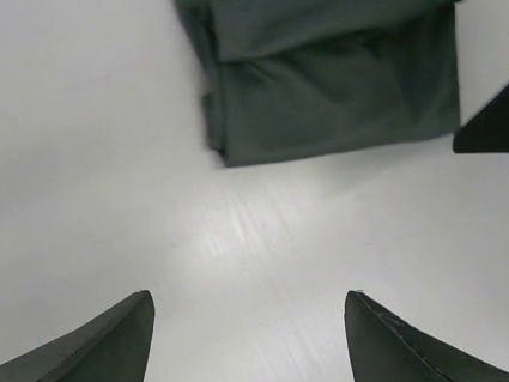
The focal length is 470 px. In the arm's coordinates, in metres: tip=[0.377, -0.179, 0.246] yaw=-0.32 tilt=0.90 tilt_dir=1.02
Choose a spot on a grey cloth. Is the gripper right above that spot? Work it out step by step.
Grey cloth: at (327, 49)
Spot straight below the gripper: (160, 270)
Error right in the picture ~ 0.131 m
Error up in the picture ~ 0.179 m
Picture right, in the arm's axes = (cos(yaw), sin(yaw)) = (cos(-0.32), sin(-0.32)) = (0.949, -0.315)
Picture up, in the arm's axes = (-sin(yaw), cos(yaw)) = (0.315, 0.949)
Move = error right * picture right + error up * picture up = 0.131 * (0.949, -0.315) + 0.179 * (0.315, 0.949) = (0.181, 0.129) m
Goal = tip + move = (0.377, -0.179) + (0.181, 0.129) = (0.558, -0.050) m
Distance to move = sqrt(0.181**2 + 0.129**2) = 0.222 m
Lined up (within 0.02 m)? 0.222 >= 0.02, so no
